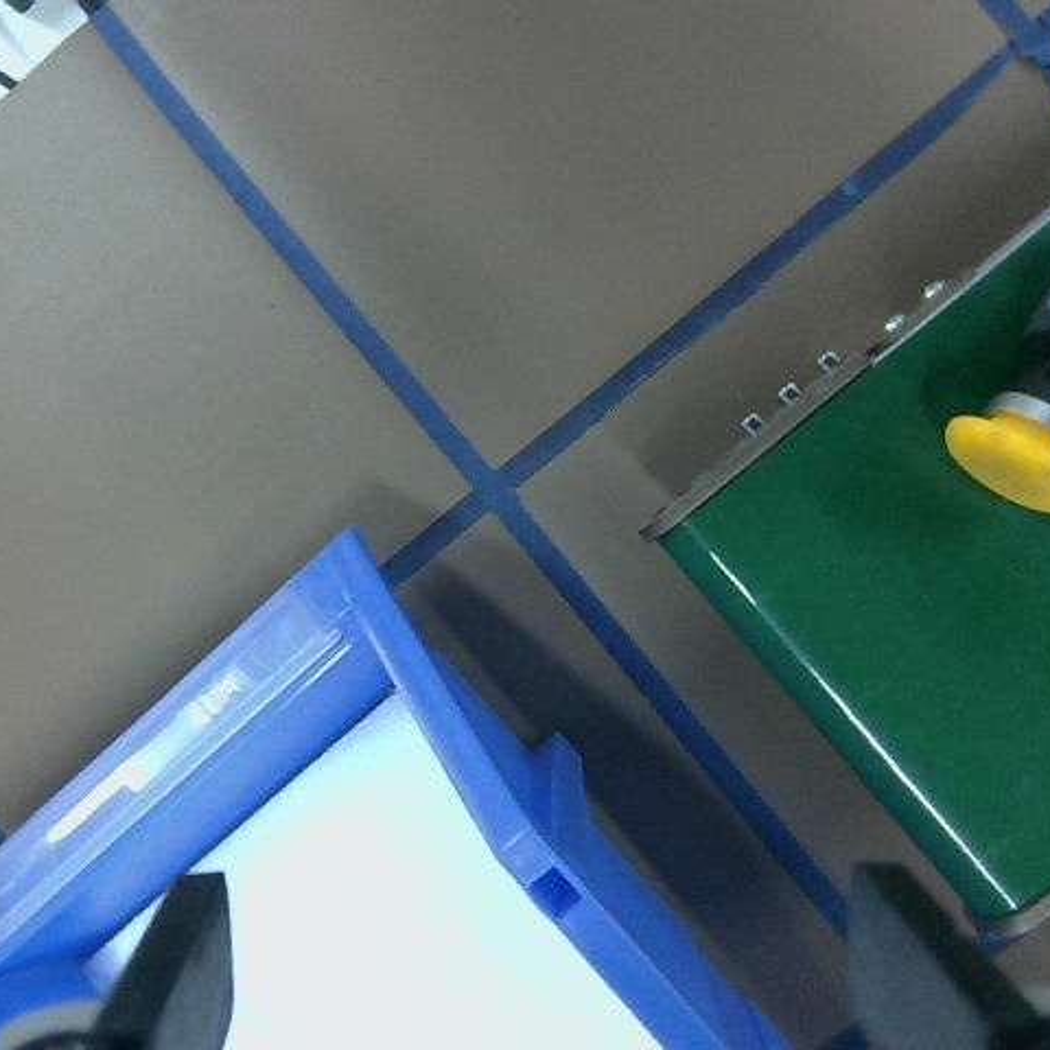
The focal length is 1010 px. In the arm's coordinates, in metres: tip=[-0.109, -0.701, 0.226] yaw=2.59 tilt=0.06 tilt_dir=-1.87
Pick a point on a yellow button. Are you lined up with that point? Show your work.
Yellow button: pixel (1011, 453)
Going straight down, the gripper lands at: (495, 654)
Gap right in the image ≈ 0.152 m
Gap up in the image ≈ 0.071 m
Image right, in the arm's axes = (cos(yaw), sin(yaw)) = (cos(2.59), sin(2.59)) = (-0.852, 0.524)
Image up, in the arm's axes = (-sin(yaw), cos(yaw)) = (-0.524, -0.852)
Move = gap right * image right + gap up * image up = 0.152 * (-0.852, 0.524) + 0.071 * (-0.524, -0.852) = (-0.167, 0.019) m
New position = tip + move = (-0.109, -0.701) + (-0.167, 0.019) = (-0.276, -0.682) m
Length of the move = sqrt((-0.167)^2 + 0.019^2) = 0.168 m
Lined up (within 0.02 m)? 0.168 >= 0.02, so no
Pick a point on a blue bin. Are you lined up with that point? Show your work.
Blue bin: pixel (318, 683)
Going straight down, the gripper lands at: (495, 654)
Gap right in the image ≈ -0.062 m
Gap up in the image ≈ -0.003 m
Image right, in the arm's axes = (cos(yaw), sin(yaw)) = (cos(2.59), sin(2.59)) = (-0.852, 0.524)
Image up, in the arm's axes = (-sin(yaw), cos(yaw)) = (-0.524, -0.852)
Move = gap right * image right + gap up * image up = -0.062 * (-0.852, 0.524) + (-0.003) * (-0.524, -0.852) = (0.054, -0.030) m
New position = tip + move = (-0.109, -0.701) + (0.054, -0.030) = (-0.055, -0.731) m
Length of the move = sqrt(0.054^2 + (-0.030)^2) = 0.062 m
Lined up (within 0.02 m)? 0.062 >= 0.02, so no
